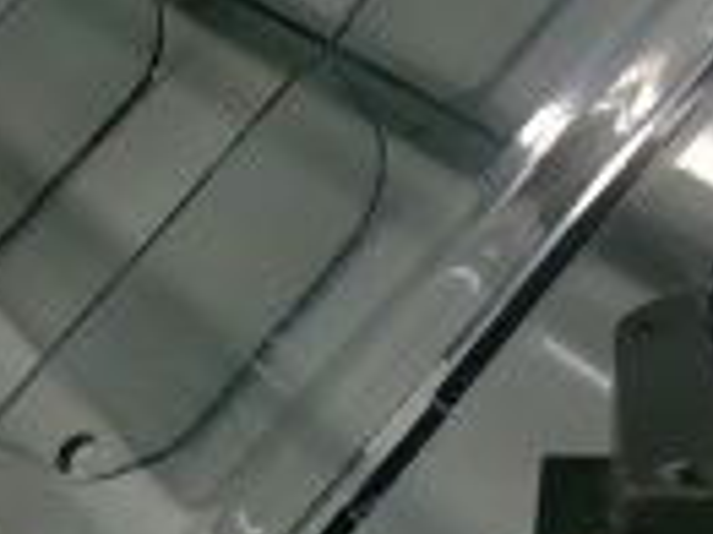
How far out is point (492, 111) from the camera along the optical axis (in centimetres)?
16.1

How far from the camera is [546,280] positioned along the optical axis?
0.306ft

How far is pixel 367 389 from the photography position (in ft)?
0.307

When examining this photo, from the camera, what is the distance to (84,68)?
215 millimetres

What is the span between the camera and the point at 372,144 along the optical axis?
0.170 metres

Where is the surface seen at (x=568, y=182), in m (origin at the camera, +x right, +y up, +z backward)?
(0.017, 0.007, -0.094)

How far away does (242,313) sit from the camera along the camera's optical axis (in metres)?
0.167

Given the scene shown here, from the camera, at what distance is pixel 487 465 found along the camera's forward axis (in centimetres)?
13.4

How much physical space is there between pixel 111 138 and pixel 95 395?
48 mm

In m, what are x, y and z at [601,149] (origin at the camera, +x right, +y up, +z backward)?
(0.020, 0.009, -0.094)

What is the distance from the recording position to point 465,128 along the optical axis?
162mm

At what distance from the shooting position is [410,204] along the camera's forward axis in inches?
6.31

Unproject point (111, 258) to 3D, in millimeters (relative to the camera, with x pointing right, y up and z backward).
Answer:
(-35, 1, -188)
